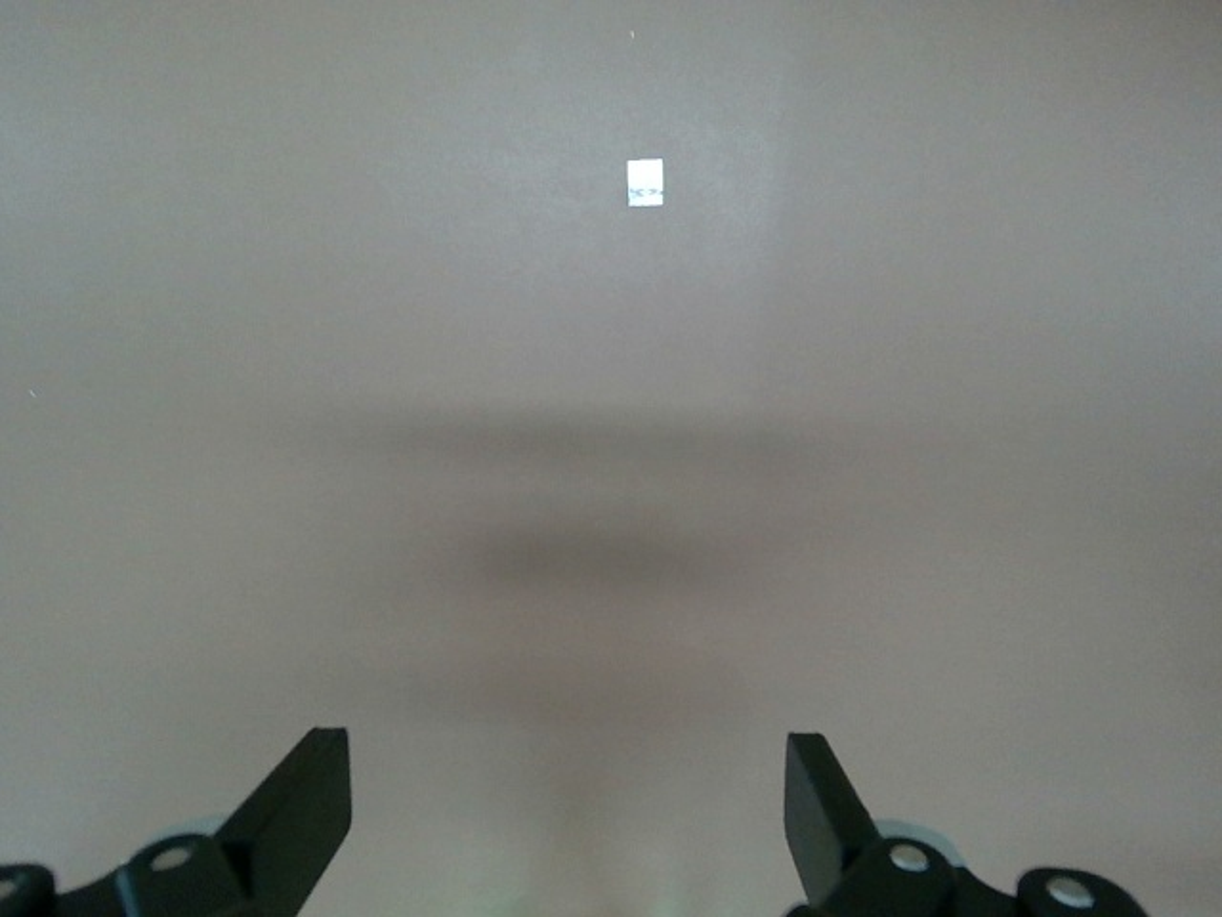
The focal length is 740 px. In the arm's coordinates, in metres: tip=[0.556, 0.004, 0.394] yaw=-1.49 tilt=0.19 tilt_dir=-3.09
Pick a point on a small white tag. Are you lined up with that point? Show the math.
Small white tag: pixel (642, 170)
Where the gripper would land: (605, 404)
Error right in the image ~ 0.029 m
Error up in the image ~ 0.163 m
Image right, in the arm's axes = (cos(yaw), sin(yaw)) = (cos(-1.49), sin(-1.49)) = (0.081, -0.997)
Image up, in the arm's axes = (-sin(yaw), cos(yaw)) = (0.997, 0.081)
Move = error right * image right + error up * image up = 0.029 * (0.081, -0.997) + 0.163 * (0.997, 0.081) = (0.165, -0.016) m
New position = tip + move = (0.556, 0.004) + (0.165, -0.016) = (0.721, -0.012) m
Distance to move = sqrt(0.165**2 + (-0.016)**2) = 0.166 m
Lined up (within 0.02 m)? 0.166 >= 0.02, so no
